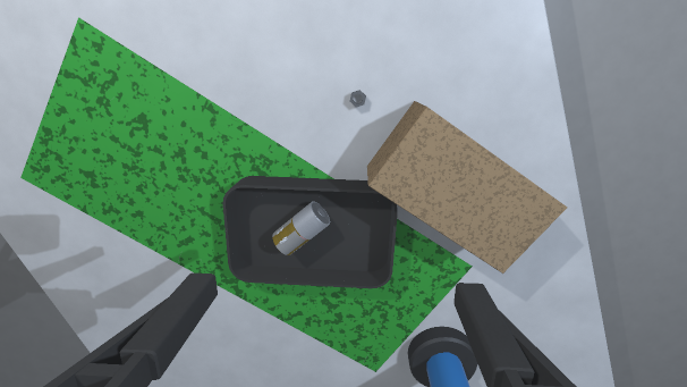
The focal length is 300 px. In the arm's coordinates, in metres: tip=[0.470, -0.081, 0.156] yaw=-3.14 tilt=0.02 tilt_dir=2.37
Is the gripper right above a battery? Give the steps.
Battery: at (300, 228)
Going straight down, the gripper lands at: (352, 146)
Error right in the picture ≈ -0.054 m
Error up in the picture ≈ -0.086 m
Picture right, in the arm's axes = (cos(yaw), sin(yaw)) = (cos(-3.14), sin(-3.14)) = (-1.000, -0.002)
Picture up, in the arm's axes = (-sin(yaw), cos(yaw)) = (0.002, -1.000)
Move = error right × picture right + error up × picture up = -0.054 × (-1.000, -0.002) + (-0.086) × (0.002, -1.000) = (0.054, 0.086) m
Goal = tip + move = (0.470, -0.081) + (0.054, 0.086) = (0.524, 0.005) m
Length of the move = √(0.054² + 0.086²) = 0.102 m
Lined up (within 0.02 m)? 0.102 ≥ 0.02, so no
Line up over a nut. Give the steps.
Nut: at (354, 102)
Going straight down, the gripper lands at: (352, 146)
Error right in the picture ≈ 0.002 m
Error up in the picture ≈ 0.050 m
Picture right, in the arm's axes = (cos(yaw), sin(yaw)) = (cos(-3.14), sin(-3.14)) = (-1.000, -0.002)
Picture up, in the arm's axes = (-sin(yaw), cos(yaw)) = (0.002, -1.000)
Move = error right × picture right + error up × picture up = 0.002 × (-1.000, -0.002) + 0.050 × (0.002, -1.000) = (-0.002, -0.050) m
Goal = tip + move = (0.470, -0.081) + (-0.002, -0.050) = (0.468, -0.131) m
Length of the move = √((-0.002)² + (-0.050)²) = 0.050 m
Lined up before the move (within 0.02 m)? 0.050 ≥ 0.02, so no
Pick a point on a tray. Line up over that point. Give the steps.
Tray: at (327, 254)
Going straight down, the gripper lands at: (352, 146)
Error right in the picture ≈ -0.029 m
Error up in the picture ≈ -0.139 m
Picture right, in the arm's axes = (cos(yaw), sin(yaw)) = (cos(-3.14), sin(-3.14)) = (-1.000, -0.002)
Picture up, in the arm's axes = (-sin(yaw), cos(yaw)) = (0.002, -1.000)
Move = error right × picture right + error up × picture up = -0.029 × (-1.000, -0.002) + (-0.139) × (0.002, -1.000) = (0.029, 0.139) m
Goal = tip + move = (0.470, -0.081) + (0.029, 0.139) = (0.499, 0.058) m
Length of the move = √(0.029² + 0.139²) = 0.142 m
Lined up before the move (within 0.02 m)? 0.142 ≥ 0.02, so no
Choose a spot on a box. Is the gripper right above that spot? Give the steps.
Box: at (460, 188)
Going straight down, the gripper lands at: (352, 146)
Error right in the picture ≈ 0.105 m
Error up in the picture ≈ -0.023 m
Picture right, in the arm's axes = (cos(yaw), sin(yaw)) = (cos(-3.14), sin(-3.14)) = (-1.000, -0.002)
Picture up, in the arm's axes = (-sin(yaw), cos(yaw)) = (0.002, -1.000)
Move = error right × picture right + error up × picture up = 0.105 × (-1.000, -0.002) + (-0.023) × (0.002, -1.000) = (-0.105, 0.023) m
Goal = tip + move = (0.470, -0.081) + (-0.105, 0.023) = (0.365, -0.058) m
Length of the move = √((-0.105)² + 0.023²) = 0.107 m
Lined up (within 0.02 m)? 0.107 ≥ 0.02, so no
